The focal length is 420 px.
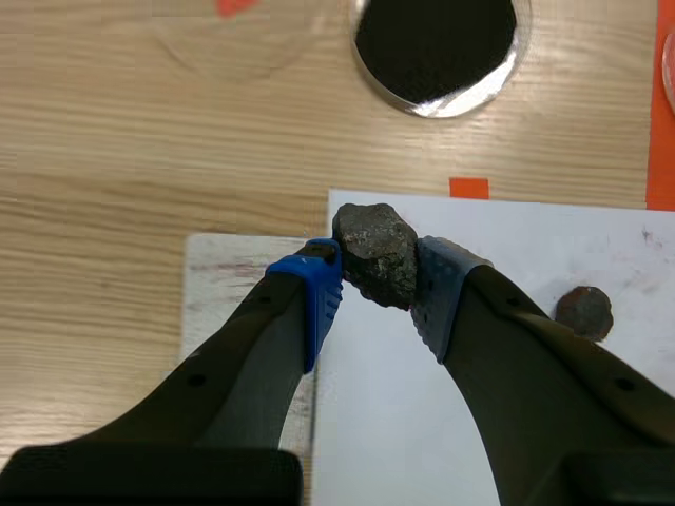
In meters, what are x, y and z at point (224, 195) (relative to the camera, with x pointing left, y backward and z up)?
(0.057, -0.202, 0.032)

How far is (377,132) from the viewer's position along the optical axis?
205 mm

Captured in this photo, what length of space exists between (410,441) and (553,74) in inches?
7.73

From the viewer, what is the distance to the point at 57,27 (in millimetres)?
203

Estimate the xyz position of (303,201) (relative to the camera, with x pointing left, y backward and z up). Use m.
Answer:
(0.019, -0.203, 0.029)

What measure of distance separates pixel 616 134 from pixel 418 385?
16.1cm

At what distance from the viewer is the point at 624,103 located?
0.208 meters

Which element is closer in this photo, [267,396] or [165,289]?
[267,396]

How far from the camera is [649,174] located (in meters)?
0.207

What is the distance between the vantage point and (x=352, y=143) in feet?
0.671

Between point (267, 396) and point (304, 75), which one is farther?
point (304, 75)

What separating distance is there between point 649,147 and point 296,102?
0.586ft

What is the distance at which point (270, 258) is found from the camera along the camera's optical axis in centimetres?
18.9

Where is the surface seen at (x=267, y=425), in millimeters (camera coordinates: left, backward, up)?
(17, -97, -39)

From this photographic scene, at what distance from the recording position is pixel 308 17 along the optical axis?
0.675 ft

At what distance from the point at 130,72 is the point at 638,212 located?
0.263 metres

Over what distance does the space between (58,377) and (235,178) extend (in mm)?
129

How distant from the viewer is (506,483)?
93 mm

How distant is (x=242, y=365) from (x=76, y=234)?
166mm

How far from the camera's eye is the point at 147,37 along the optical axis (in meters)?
0.204
